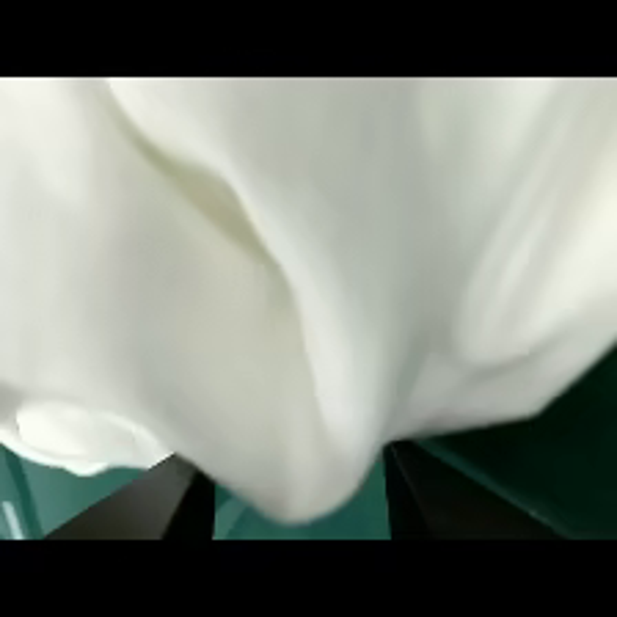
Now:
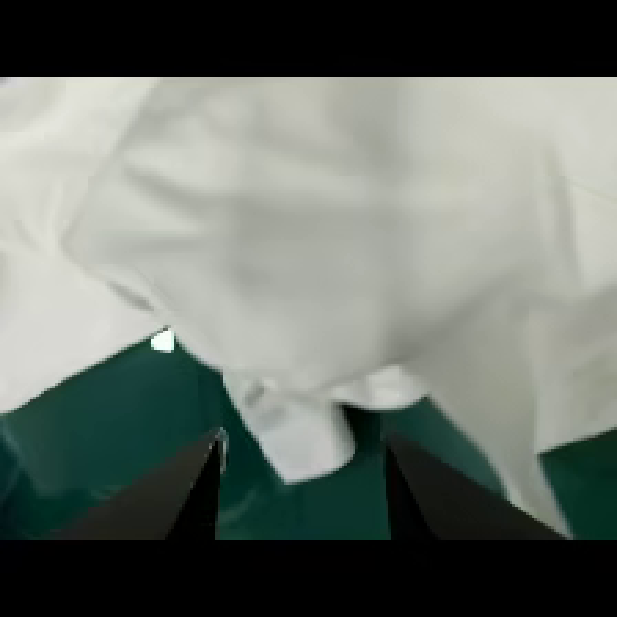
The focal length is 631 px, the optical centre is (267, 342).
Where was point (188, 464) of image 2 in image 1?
on the gripper
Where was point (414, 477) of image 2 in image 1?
on the gripper
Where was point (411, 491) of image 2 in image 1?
on the gripper
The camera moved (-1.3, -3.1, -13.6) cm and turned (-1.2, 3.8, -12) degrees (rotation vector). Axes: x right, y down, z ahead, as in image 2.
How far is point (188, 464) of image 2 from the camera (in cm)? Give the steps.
Match in image 1: it moves with the camera, so can't triangulate
Depth ≈ 16.7 cm
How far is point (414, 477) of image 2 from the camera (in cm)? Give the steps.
Match in image 1: it moves with the camera, so can't triangulate
Depth ≈ 15.7 cm
